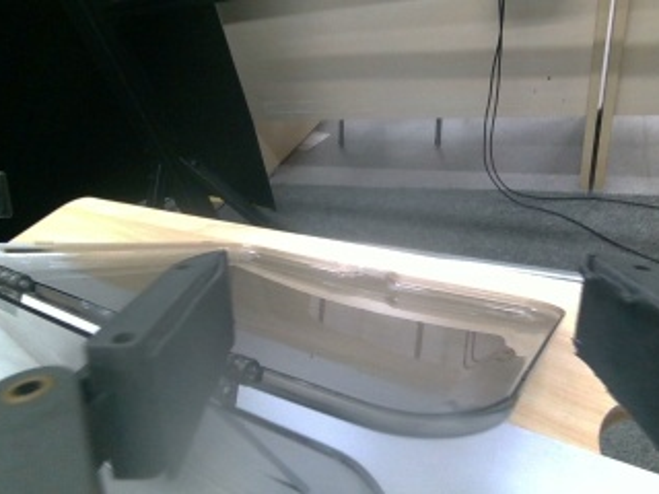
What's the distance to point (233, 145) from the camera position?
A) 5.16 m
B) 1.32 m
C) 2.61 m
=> B
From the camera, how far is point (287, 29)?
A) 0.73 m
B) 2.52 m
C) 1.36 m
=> C
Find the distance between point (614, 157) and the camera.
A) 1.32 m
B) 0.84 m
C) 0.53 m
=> A
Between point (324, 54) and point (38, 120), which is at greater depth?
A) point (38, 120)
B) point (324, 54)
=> B
